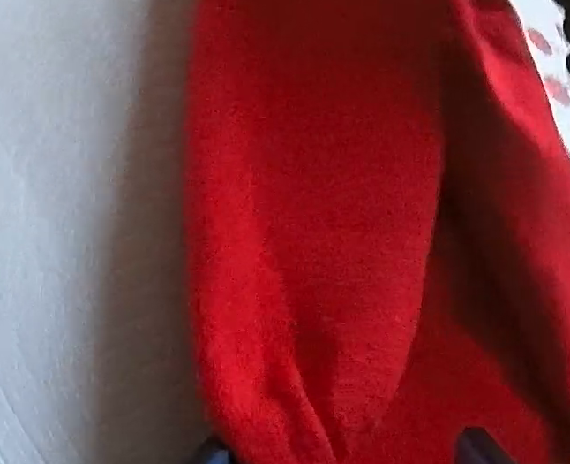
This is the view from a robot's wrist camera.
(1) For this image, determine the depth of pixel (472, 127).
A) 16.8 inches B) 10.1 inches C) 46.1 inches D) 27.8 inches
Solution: B
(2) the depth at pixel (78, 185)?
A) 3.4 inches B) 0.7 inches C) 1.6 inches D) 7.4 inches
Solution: D
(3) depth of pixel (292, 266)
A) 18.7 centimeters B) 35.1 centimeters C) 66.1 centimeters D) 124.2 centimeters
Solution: A
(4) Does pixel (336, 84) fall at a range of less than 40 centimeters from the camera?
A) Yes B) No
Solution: A
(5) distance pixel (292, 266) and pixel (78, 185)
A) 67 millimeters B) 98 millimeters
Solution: A
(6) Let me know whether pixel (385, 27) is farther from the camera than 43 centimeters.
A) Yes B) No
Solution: B
